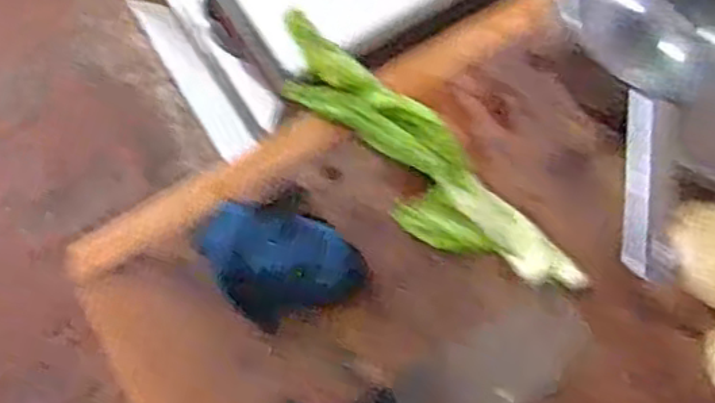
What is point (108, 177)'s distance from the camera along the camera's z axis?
4.490ft

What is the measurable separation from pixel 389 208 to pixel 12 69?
1.008 metres

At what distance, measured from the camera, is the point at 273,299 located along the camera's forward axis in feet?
2.088

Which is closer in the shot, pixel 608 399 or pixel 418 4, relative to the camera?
pixel 608 399

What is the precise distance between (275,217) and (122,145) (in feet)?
2.731

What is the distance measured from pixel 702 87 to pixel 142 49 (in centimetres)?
99.1

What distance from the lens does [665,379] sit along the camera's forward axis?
2.262 feet

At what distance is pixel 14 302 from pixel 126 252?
80.1 centimetres

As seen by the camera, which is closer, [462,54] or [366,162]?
[366,162]

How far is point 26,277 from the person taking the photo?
1301 mm

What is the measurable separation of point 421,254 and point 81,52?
0.986 meters

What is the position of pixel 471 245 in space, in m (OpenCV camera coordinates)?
(0.087, 0.034, 0.680)

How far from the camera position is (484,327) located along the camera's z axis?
679 millimetres

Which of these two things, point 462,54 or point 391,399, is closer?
point 391,399

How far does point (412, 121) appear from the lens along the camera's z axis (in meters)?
0.673

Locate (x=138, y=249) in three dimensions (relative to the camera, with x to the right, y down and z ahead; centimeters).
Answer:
(-18.5, 4.1, 62.4)

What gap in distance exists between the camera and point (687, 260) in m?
0.697

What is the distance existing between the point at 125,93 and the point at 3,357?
0.533 m

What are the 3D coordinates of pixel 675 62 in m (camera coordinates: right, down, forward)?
(0.267, -0.125, 0.743)

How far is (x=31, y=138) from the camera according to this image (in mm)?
1363

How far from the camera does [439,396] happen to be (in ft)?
2.177
